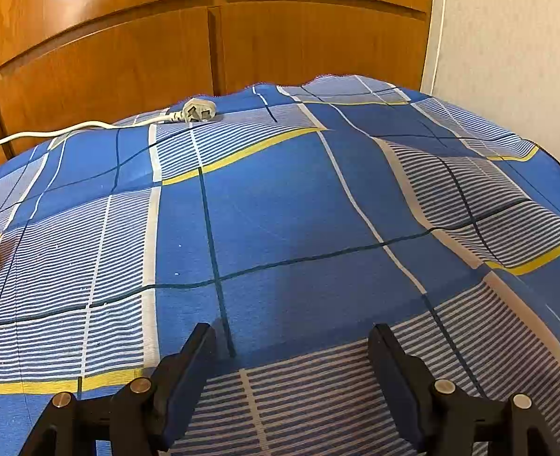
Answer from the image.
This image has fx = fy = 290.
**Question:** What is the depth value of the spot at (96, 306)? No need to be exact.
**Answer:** around 13 centimeters

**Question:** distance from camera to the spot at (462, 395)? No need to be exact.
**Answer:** around 6 centimeters

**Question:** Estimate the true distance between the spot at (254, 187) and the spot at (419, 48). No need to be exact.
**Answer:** around 49 centimeters

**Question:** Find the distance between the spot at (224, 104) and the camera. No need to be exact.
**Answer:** around 36 centimeters

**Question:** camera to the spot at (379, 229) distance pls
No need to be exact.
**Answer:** around 17 centimeters

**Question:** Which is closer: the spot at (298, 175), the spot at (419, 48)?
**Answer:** the spot at (298, 175)

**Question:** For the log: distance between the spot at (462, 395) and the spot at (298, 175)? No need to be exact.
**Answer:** around 17 centimeters

